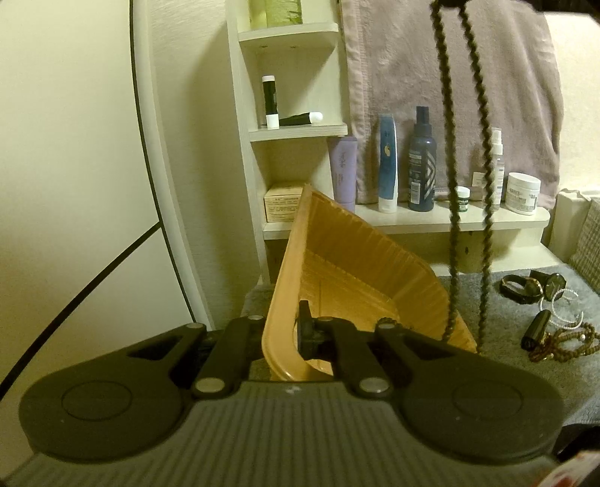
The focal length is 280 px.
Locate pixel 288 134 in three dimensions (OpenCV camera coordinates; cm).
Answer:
(-0.5, -12.5, 31.4)

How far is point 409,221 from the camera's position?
36.0 cm

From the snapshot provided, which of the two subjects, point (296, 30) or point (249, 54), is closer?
point (296, 30)

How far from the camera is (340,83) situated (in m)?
0.360

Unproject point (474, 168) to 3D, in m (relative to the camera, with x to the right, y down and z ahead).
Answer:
(0.296, -0.115, 0.371)

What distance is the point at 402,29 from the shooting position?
295 millimetres

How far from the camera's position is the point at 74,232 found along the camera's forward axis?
0.248 meters

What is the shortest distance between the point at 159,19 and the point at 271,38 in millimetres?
251

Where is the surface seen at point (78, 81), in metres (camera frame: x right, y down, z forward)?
(-0.262, -0.193, 0.221)

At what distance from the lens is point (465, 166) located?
1.221 ft

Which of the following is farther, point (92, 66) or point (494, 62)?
point (494, 62)

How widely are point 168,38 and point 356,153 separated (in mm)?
370

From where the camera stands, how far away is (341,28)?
319 mm

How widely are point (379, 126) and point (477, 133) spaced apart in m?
0.168

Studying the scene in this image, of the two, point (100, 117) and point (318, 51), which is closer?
point (100, 117)

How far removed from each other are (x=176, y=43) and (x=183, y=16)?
0.173 ft

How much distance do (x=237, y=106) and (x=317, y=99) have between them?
0.439 ft

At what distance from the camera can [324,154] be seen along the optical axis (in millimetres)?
407

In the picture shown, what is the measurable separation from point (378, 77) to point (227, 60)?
0.752 ft

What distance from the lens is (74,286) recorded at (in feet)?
0.794

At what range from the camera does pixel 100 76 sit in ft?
0.838
